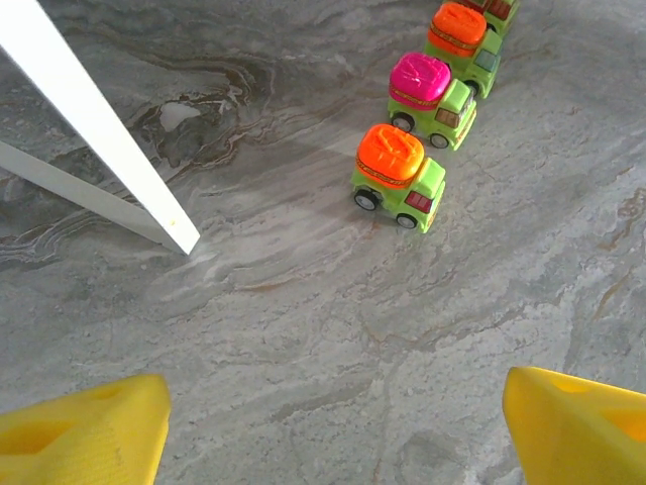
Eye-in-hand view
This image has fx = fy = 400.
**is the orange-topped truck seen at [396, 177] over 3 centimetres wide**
yes

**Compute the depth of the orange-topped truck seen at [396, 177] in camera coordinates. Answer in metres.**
It's 0.18 metres away.

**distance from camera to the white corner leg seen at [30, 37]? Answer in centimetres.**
Its depth is about 8 centimetres.

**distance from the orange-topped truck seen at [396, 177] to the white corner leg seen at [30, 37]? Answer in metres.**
They're about 0.14 metres apart.

